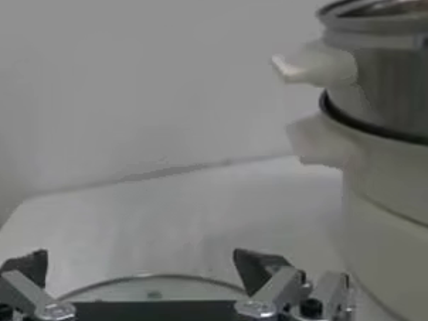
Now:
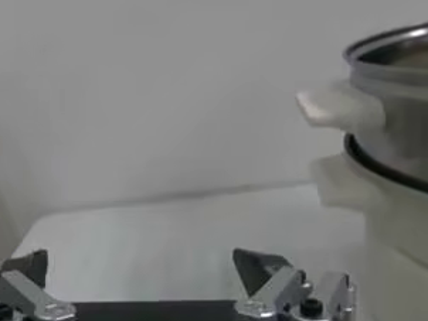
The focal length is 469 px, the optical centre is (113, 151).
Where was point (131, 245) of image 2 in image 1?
[113, 222]
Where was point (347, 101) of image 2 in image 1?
[321, 57]
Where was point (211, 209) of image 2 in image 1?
[192, 185]
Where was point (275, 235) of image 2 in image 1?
[256, 205]
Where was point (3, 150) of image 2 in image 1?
out of view
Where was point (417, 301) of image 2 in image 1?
[394, 252]
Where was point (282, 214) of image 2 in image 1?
[262, 185]
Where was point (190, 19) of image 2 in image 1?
out of view
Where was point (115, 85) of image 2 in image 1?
[91, 64]
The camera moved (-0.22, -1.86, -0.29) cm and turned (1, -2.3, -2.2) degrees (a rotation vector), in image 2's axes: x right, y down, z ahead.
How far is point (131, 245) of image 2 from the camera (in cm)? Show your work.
Match in image 1: (113, 222)
Lens distortion: small
Corrected for the turn = (113, 222) rotated by (-1, 2.3, 2.2) degrees = (129, 231)
Parallax in y = 231 − 245 = -14 px
Pixels from centre = 231 − 151 = 80 px
Depth = (focal length × move down − pixels from centre × move ahead) / parallax = (469 × (-1.86) − 80 × (-0.29)) / (-14) = (-872.34 − (-23.2)) / (-14) = -849.14 / (-14) = 60.7 cm
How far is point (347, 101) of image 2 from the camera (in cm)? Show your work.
Match in image 1: (321, 57)
Lens distortion: small
Corrected for the turn = (321, 57) rotated by (-1, 2.3, 2.2) degrees = (347, 72)
Parallax in y = 72 − 101 = -29 px
Pixels from centre = 72 − 151 = -79 px
Depth = (focal length × move down − pixels from centre × move ahead) / parallax = (469 × (-1.86) − (-79) × (-0.29)) / (-29) = (-872.34 − 22.91) / (-29) = -895.25 / (-29) = 30.9 cm
